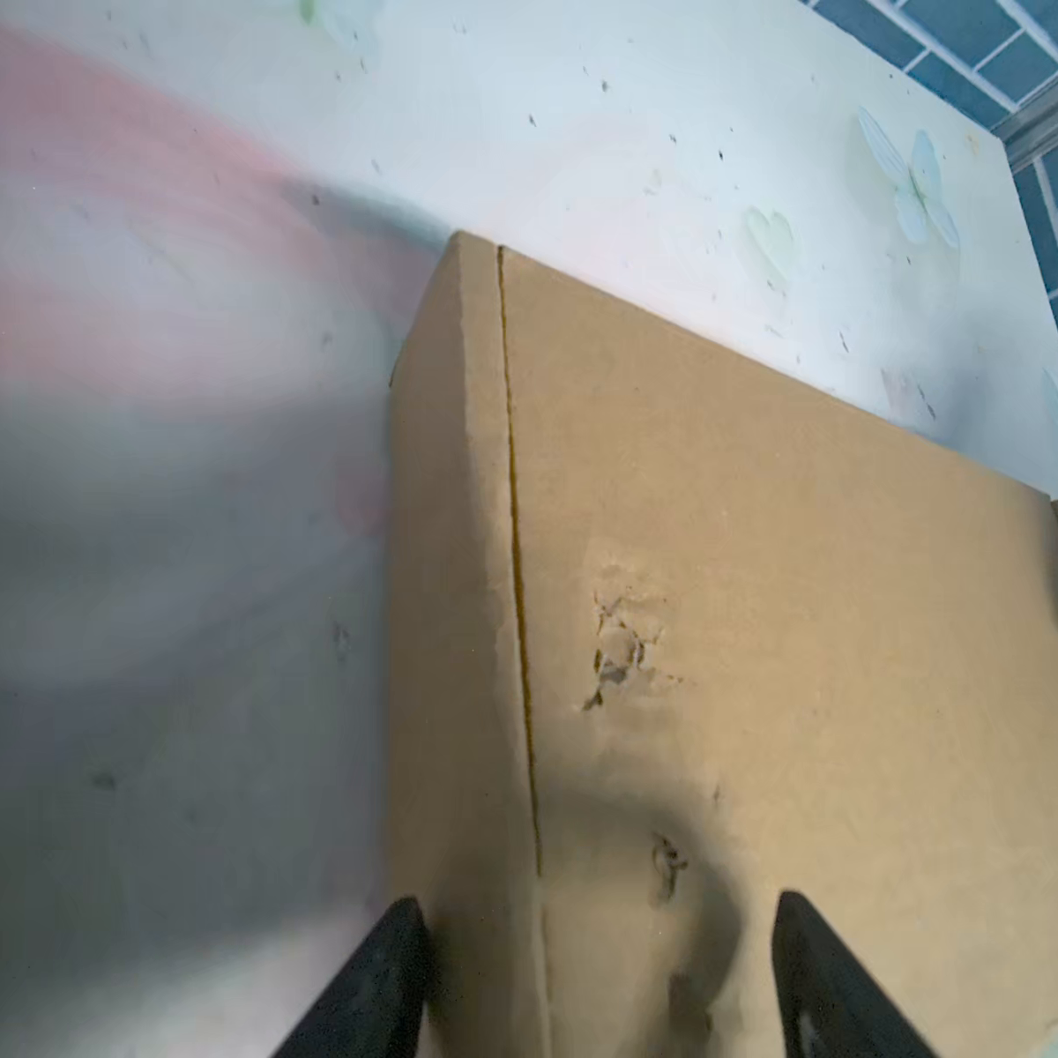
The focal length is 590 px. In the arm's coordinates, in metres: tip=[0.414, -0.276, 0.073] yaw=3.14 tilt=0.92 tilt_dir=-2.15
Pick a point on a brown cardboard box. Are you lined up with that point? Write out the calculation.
Brown cardboard box: at (751, 659)
Going straight down, the gripper lands at: (590, 921)
Offset right in the picture ≈ 0.040 m
Offset up in the picture ≈ 0.042 m
Picture right, in the arm's axes = (cos(yaw), sin(yaw)) = (cos(3.14), sin(3.14)) = (-1.000, 0.002)
Picture up, in the arm's axes = (-sin(yaw), cos(yaw)) = (-0.002, -1.000)
Move = offset right * picture right + offset up * picture up = 0.040 * (-1.000, 0.002) + 0.042 * (-0.002, -1.000) = (-0.040, -0.042) m
Target = tip + move = (0.414, -0.276) + (-0.040, -0.042) = (0.374, -0.318) m
Distance to move = sqrt((-0.040)^2 + (-0.042)^2) = 0.058 m
Lined up (within 0.02 m)? 0.058 >= 0.02, so no
